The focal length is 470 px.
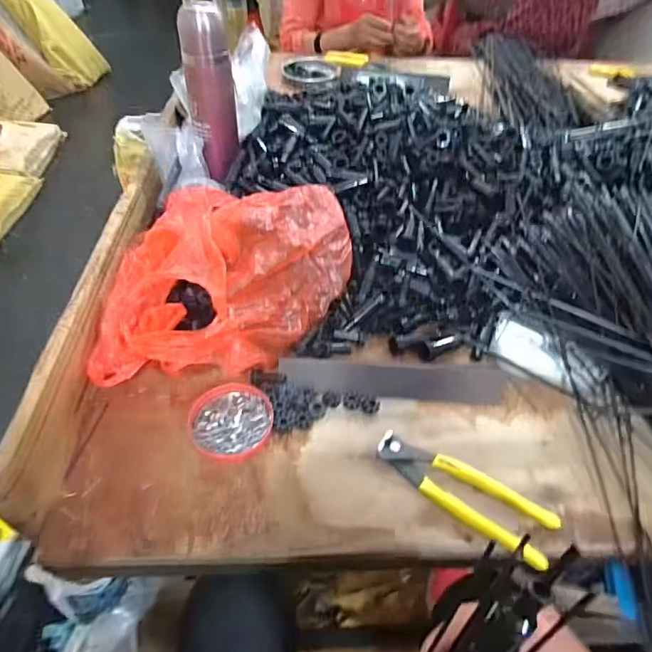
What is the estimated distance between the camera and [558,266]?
56.4 centimetres

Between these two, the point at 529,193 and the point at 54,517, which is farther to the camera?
the point at 529,193

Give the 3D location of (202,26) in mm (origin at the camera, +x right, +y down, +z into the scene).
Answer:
(-159, -384, 597)

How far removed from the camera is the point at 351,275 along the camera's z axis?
59.3 centimetres

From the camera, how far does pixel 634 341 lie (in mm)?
479

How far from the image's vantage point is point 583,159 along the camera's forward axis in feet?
2.40

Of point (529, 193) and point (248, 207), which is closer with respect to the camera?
point (248, 207)

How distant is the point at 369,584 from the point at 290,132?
32.11 inches

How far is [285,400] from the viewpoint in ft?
1.57

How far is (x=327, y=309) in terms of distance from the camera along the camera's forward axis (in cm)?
54.6

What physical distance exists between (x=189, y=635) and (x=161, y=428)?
207mm

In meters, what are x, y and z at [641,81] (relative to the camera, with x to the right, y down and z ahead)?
(0.757, -0.586, 1.116)

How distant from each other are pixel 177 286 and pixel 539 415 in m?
0.42

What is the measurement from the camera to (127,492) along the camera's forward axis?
415mm

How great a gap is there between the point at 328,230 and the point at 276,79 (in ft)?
2.52

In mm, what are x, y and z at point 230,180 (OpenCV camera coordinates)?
(-139, -211, 675)

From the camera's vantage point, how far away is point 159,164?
2.250 feet

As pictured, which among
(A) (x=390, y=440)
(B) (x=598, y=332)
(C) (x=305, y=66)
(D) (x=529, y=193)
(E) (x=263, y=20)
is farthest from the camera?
(E) (x=263, y=20)

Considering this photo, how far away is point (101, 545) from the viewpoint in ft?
1.28

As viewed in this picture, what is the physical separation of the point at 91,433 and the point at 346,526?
0.27 meters

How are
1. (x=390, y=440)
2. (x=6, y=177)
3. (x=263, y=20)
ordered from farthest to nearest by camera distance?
1. (x=263, y=20)
2. (x=6, y=177)
3. (x=390, y=440)

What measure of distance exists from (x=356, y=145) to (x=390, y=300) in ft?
0.90

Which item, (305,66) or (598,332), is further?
(305,66)
